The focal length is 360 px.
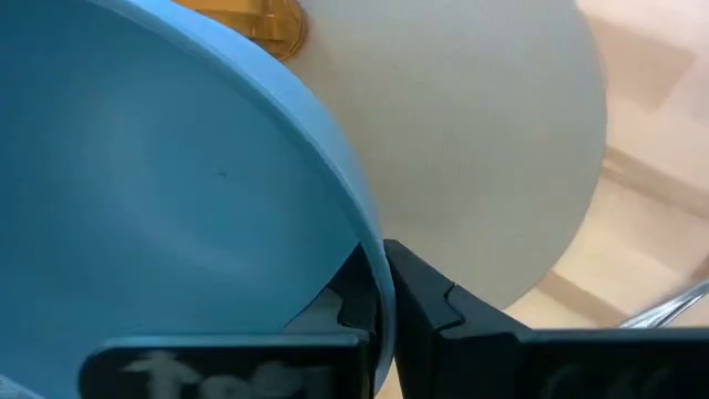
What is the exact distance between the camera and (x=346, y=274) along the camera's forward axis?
8.1 centimetres

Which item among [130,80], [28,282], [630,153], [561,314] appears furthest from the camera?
[561,314]

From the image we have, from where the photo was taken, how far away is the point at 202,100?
113mm

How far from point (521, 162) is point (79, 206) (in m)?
0.281

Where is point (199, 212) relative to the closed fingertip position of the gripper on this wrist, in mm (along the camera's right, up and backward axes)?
(-71, 13, -33)

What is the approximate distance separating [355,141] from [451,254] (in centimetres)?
13.3

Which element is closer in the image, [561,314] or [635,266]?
[635,266]

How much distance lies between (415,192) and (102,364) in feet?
0.972

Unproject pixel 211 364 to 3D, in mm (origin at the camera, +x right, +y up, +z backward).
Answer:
(-13, -16, -34)

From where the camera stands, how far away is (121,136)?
125 mm

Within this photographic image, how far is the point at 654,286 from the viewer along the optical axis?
0.259 m

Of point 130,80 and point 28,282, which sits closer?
point 130,80

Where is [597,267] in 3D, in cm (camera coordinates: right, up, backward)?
(18.7, -5.2, -27.2)

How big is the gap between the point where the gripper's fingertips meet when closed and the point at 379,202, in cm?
22.3

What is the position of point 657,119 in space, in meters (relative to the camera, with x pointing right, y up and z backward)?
(0.214, 0.056, -0.249)

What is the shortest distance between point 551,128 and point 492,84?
0.056 m

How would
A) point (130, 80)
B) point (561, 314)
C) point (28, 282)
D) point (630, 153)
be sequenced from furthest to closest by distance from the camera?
point (561, 314) → point (630, 153) → point (28, 282) → point (130, 80)

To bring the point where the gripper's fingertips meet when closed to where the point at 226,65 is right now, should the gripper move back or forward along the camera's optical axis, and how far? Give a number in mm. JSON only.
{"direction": "back", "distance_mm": 46}

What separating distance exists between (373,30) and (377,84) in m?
0.047

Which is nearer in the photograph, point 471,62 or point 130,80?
point 130,80

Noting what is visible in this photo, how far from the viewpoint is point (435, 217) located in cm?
31.4

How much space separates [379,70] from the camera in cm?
31.9

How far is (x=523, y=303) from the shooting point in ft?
0.965

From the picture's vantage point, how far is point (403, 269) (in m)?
0.084

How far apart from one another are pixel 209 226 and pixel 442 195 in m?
0.213

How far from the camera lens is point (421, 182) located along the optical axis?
316 millimetres

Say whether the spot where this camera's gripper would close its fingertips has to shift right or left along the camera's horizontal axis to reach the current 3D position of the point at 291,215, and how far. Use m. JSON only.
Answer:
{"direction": "left", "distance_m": 0.032}
